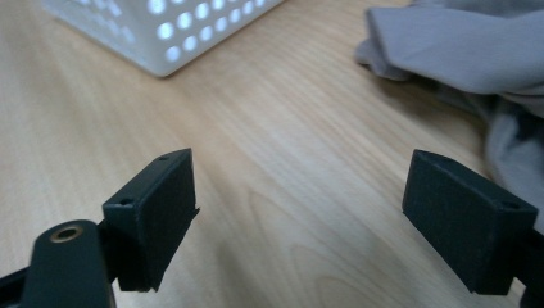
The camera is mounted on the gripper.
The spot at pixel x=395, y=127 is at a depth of 150 mm.
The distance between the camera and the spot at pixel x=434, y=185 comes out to 80 mm.
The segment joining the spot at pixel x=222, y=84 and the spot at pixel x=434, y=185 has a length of 136 mm.
